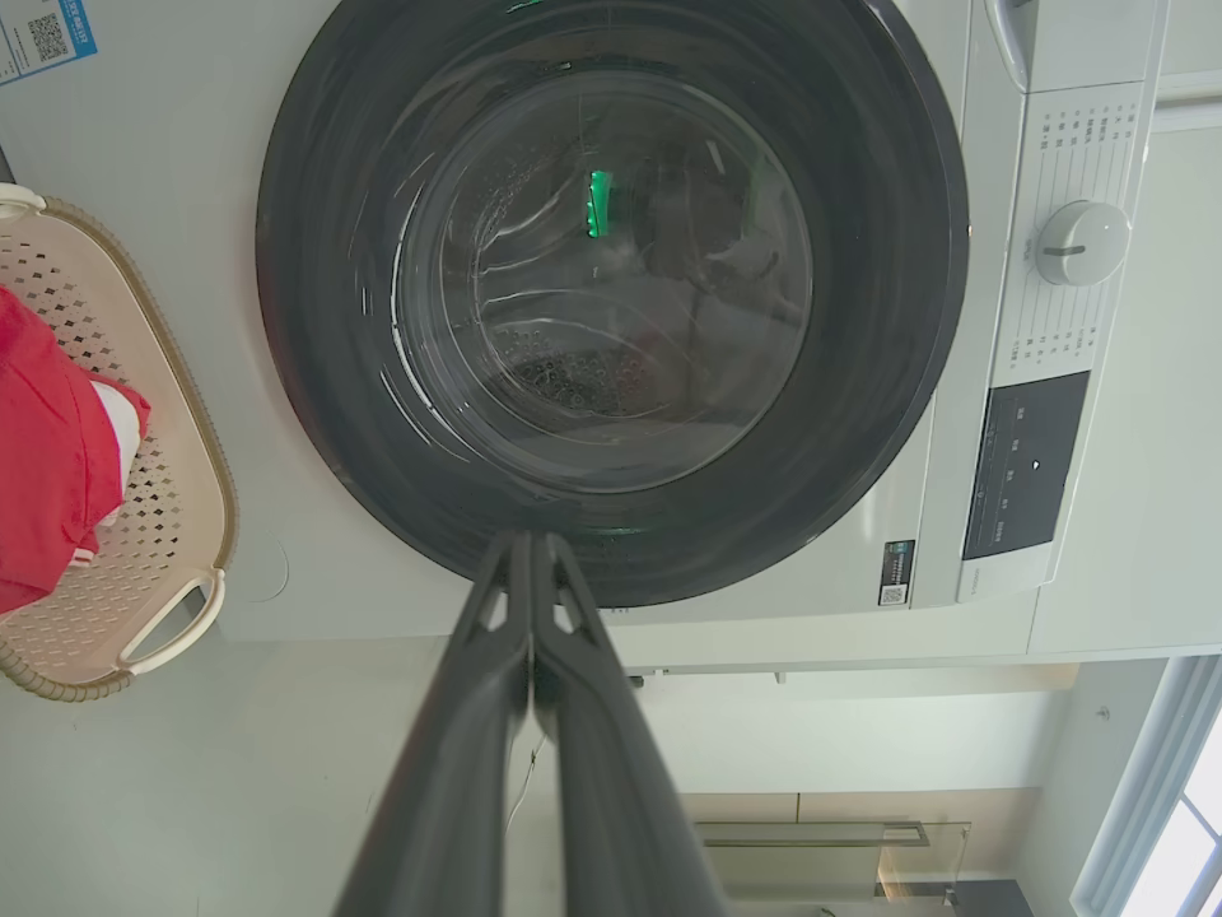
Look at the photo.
the dark control panel/the dial farther from lens	the dark control panel
the dial measured width	0.05 m
